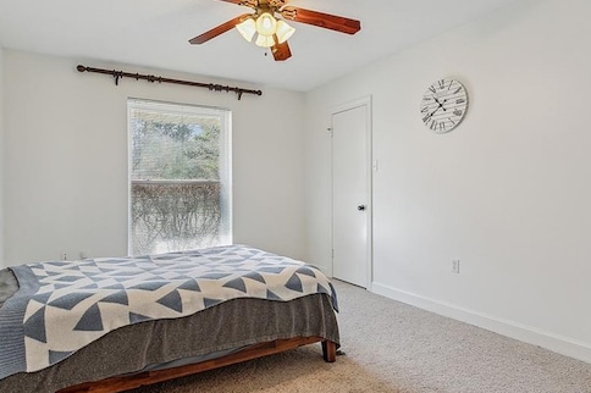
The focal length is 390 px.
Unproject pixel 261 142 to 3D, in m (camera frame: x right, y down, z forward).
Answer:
(-0.44, -0.71, 4.96)

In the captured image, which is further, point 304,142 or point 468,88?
point 304,142

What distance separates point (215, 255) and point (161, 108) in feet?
6.91

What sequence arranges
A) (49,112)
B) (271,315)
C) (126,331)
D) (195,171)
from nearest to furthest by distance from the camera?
(126,331) < (271,315) < (49,112) < (195,171)

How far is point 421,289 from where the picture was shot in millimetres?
3684

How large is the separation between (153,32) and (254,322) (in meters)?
2.54

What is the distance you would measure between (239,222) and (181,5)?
2683mm

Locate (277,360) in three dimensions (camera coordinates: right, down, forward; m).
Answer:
(-0.12, 1.07, 2.56)

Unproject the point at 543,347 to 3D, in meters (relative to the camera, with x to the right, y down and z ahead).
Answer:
(1.72, 1.04, 2.76)

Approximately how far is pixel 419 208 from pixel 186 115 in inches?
110

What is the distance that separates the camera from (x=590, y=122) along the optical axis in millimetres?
2513

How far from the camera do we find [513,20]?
289cm

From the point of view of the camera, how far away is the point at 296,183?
17.3 feet

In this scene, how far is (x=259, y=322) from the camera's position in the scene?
2.32 metres

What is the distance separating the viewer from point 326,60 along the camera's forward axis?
404 cm

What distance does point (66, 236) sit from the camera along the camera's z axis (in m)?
3.81

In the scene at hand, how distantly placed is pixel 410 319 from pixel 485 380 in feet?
3.49

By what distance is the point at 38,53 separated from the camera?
3.62m

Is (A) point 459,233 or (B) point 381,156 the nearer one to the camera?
(A) point 459,233

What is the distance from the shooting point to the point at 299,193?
5.30m

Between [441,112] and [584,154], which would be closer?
[584,154]

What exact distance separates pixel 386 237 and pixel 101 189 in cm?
301

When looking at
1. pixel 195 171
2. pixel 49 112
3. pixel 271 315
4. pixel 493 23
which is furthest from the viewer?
pixel 195 171
